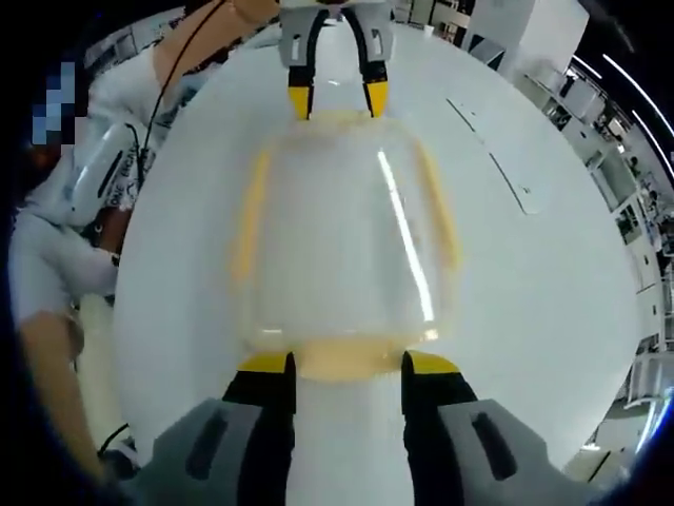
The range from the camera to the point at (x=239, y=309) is 0.178 m.
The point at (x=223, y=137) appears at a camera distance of 0.265 m.
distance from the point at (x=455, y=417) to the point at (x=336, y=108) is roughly 0.383 m
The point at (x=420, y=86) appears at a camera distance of 0.362 m.
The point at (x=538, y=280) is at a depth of 0.205 m.
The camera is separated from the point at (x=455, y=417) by 0.051 m.
